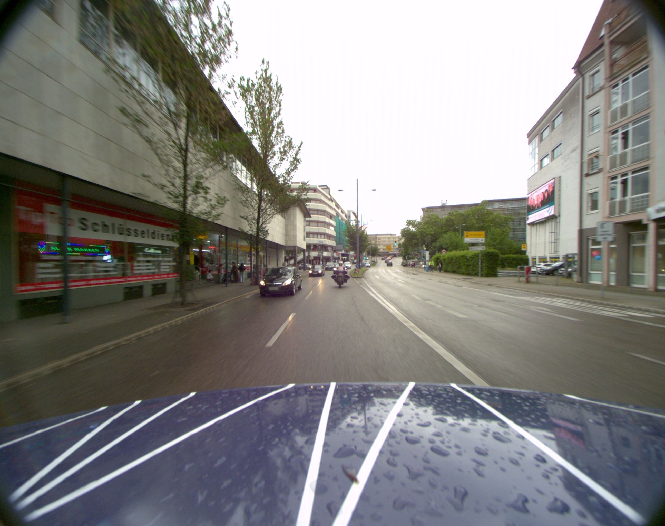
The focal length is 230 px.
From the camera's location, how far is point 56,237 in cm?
698

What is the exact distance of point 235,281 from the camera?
17093 millimetres

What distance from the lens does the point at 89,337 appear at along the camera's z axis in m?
5.31

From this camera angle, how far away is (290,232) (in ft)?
105

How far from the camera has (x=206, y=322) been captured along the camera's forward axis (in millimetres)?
7001

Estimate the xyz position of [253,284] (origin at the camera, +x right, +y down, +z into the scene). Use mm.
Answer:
(-5892, 1387, 17104)

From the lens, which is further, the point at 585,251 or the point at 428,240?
the point at 428,240

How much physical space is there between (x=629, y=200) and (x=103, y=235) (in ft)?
84.9

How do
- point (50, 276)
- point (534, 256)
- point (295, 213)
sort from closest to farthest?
point (50, 276) < point (295, 213) < point (534, 256)

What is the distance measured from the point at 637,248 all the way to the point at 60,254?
27.6m

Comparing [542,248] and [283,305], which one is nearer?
[283,305]

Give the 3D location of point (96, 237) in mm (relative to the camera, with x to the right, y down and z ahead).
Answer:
(-8282, -962, 8161)

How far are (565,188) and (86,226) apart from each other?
48.5 metres

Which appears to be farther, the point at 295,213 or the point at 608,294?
the point at 295,213

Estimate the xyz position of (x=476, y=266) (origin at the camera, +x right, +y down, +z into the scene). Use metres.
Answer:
(15.45, 0.15, 25.30)

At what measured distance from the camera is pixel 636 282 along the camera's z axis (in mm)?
14334

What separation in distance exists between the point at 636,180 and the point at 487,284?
10119mm

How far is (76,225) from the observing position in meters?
7.57

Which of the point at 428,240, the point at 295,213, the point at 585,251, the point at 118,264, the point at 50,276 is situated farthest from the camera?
the point at 428,240

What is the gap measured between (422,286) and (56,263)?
18589mm

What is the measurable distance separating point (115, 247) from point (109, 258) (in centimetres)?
52

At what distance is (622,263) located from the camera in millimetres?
14660

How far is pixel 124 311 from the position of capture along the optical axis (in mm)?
7845
